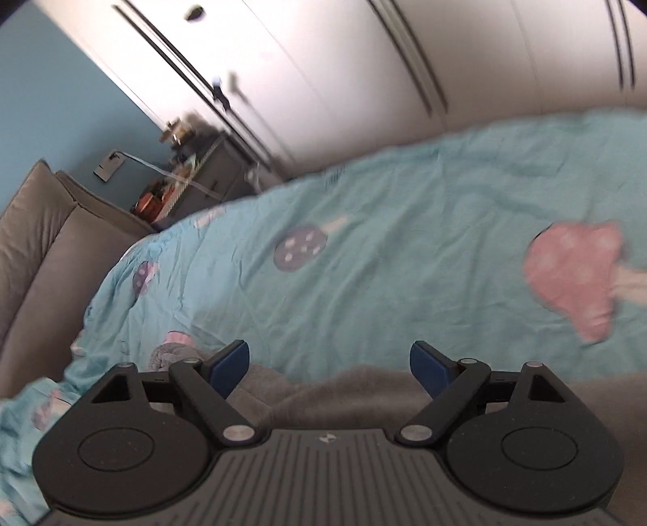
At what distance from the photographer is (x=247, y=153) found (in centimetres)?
167.4

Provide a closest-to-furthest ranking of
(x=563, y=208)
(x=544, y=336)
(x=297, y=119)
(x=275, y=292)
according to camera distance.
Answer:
(x=544, y=336)
(x=563, y=208)
(x=275, y=292)
(x=297, y=119)

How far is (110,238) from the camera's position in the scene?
1.078 metres

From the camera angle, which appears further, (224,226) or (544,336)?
(224,226)

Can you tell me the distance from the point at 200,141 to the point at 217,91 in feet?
1.120

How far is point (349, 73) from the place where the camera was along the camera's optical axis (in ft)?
3.518

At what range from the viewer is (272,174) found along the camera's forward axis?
1.688 m

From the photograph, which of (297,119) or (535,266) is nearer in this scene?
(535,266)

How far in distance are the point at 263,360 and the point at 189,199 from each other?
53.97 inches

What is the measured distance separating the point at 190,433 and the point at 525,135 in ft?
1.331

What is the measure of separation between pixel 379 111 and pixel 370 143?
0.622ft

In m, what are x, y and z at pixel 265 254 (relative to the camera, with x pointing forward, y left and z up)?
(0.414, 0.083, 0.038)

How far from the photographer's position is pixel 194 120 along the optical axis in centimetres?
154.1

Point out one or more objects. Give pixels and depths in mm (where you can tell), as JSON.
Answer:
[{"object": "bed cover", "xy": [404, 251], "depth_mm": 279}, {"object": "pants", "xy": [344, 389]}, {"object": "cluttered bedside cabinet", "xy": [190, 174], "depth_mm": 1442}, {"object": "grey padded headboard", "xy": [37, 251]}]

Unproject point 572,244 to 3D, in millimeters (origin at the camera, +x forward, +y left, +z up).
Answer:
(188, -202, 31)

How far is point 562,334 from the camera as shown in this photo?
0.162 m

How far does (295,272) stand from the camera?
35.1 centimetres

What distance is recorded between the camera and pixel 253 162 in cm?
173.0
